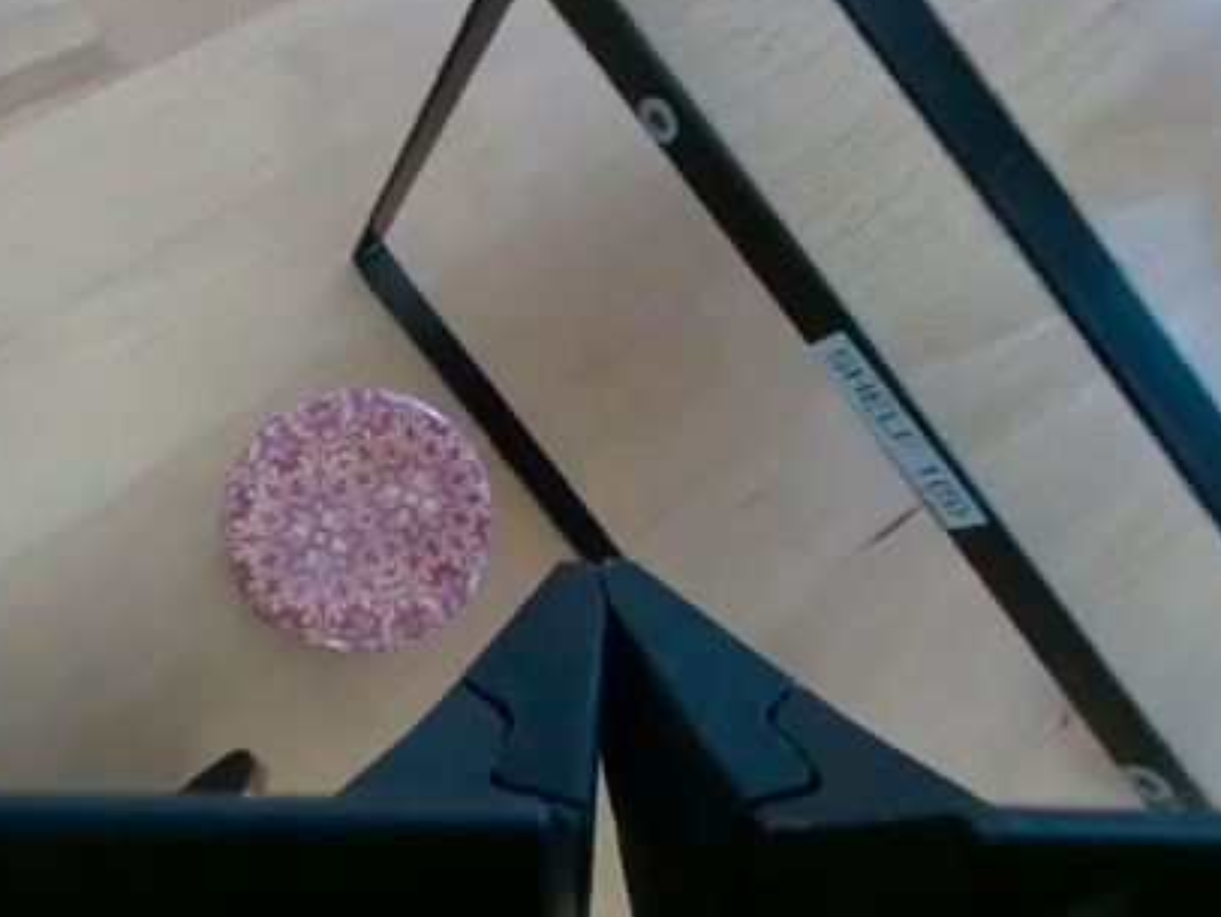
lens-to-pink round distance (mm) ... 223
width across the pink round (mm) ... 60
